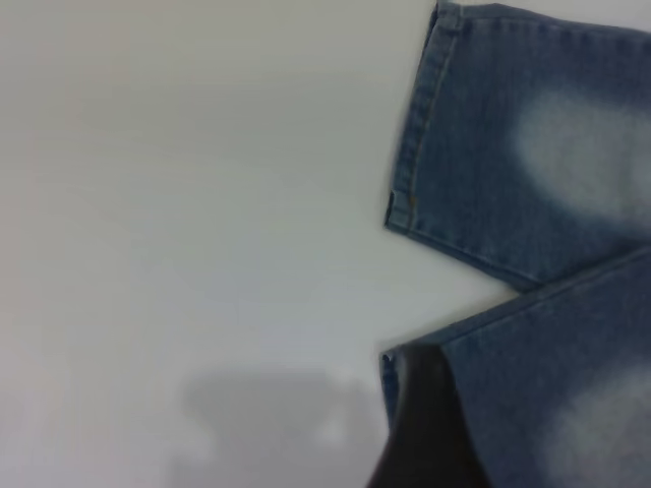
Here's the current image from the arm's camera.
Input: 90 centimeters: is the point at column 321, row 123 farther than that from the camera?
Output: no
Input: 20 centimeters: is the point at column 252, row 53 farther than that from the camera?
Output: yes
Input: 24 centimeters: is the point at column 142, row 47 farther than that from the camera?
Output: yes
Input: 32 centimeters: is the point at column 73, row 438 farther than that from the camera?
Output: yes
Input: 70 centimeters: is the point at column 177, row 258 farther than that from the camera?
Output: no
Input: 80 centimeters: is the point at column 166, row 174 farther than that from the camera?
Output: no
